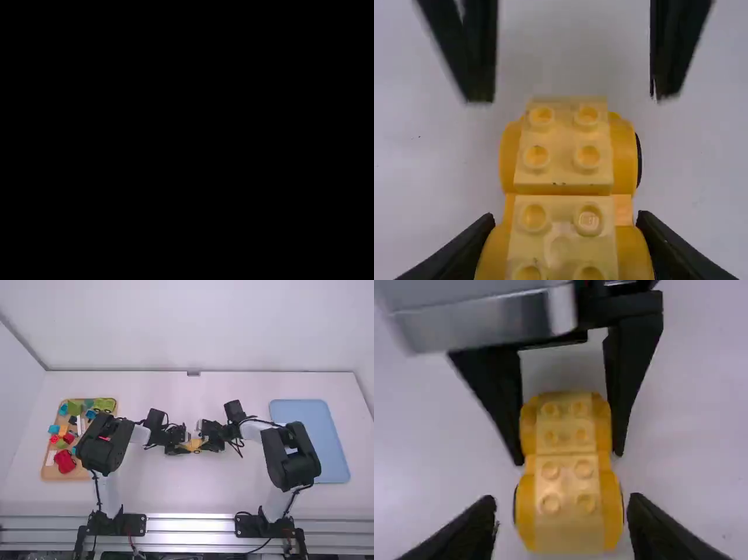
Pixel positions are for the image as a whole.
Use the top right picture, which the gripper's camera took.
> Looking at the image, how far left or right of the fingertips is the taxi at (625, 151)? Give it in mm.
Roughly 22 mm to the right for the taxi at (625, 151).
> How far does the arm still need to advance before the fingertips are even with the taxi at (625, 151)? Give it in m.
Still 0.006 m.
